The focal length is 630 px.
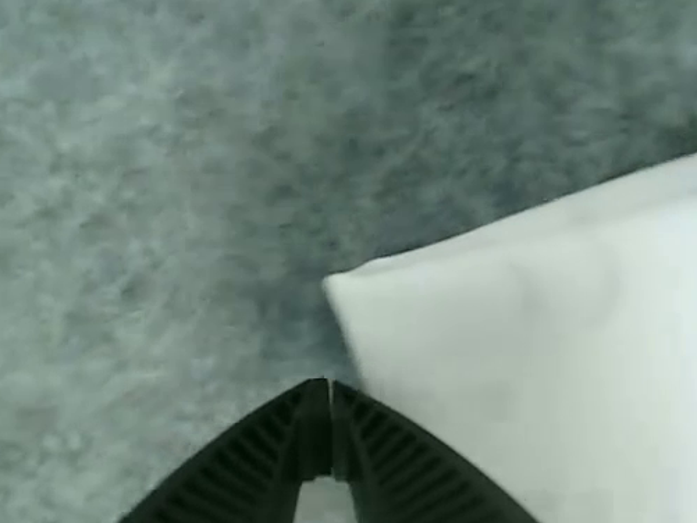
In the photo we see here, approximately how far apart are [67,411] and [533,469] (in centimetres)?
10.5

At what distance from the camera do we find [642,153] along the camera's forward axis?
5.20 inches

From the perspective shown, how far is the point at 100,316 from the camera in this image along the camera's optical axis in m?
0.143

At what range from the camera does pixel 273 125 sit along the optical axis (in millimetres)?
137

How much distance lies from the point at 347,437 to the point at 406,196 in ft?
0.174

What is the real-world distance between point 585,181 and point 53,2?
0.118 m

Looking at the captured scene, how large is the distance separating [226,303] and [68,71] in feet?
0.195

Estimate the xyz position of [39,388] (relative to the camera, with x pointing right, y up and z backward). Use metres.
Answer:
(-0.071, -0.029, -0.145)

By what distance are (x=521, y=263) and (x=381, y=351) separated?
3.4 cm

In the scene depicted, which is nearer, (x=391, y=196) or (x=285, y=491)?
(x=285, y=491)

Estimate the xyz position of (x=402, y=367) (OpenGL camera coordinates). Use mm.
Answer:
(11, -23, -132)

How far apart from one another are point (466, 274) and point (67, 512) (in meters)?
0.108

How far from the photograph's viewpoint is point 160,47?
137mm

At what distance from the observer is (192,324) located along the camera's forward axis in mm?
142

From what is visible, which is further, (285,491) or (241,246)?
(241,246)

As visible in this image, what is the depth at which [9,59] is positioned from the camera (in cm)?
13.9

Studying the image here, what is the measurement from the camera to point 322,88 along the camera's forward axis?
0.444 ft

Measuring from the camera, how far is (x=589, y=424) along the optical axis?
0.129 metres

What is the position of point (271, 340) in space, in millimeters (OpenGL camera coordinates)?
(-17, -18, -141)

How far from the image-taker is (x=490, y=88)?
13.3 cm
